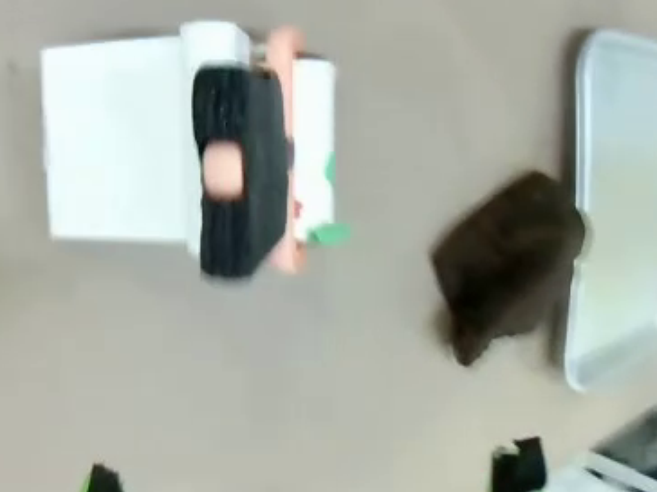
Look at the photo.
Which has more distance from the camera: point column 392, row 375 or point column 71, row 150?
point column 392, row 375
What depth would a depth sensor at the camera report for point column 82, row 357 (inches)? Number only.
14.1
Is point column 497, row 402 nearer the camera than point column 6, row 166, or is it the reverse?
point column 6, row 166
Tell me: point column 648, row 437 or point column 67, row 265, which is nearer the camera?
point column 67, row 265
